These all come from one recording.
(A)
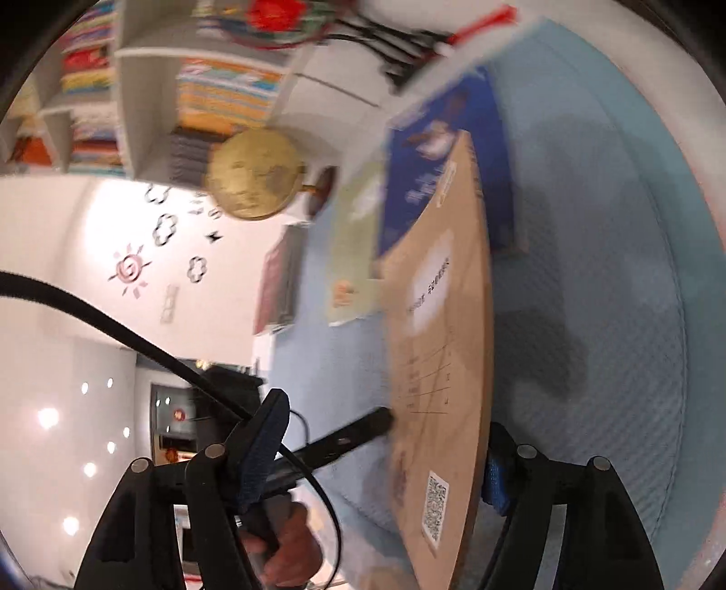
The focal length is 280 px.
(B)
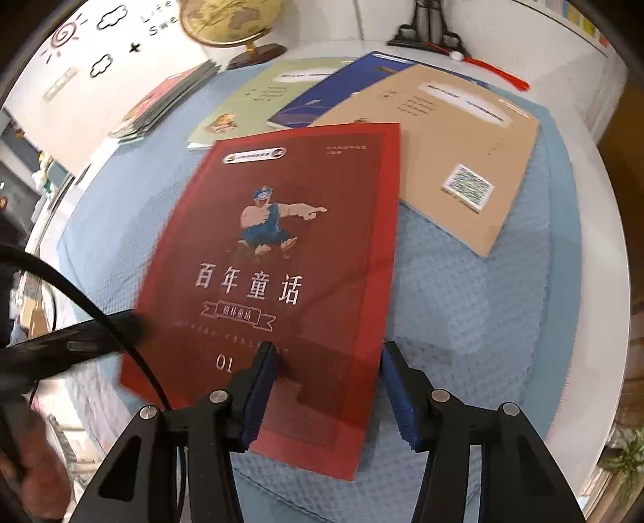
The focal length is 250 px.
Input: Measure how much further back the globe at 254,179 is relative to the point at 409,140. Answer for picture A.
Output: about 152 millimeters
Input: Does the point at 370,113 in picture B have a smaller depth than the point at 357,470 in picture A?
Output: yes
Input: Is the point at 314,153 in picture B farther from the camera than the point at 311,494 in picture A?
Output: no
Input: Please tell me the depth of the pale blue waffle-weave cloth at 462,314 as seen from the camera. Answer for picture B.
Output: about 116 millimeters
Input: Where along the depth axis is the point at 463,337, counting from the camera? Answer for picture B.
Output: about 112 millimeters
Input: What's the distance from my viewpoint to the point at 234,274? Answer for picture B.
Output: about 136 millimeters
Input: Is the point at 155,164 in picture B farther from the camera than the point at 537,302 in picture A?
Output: yes
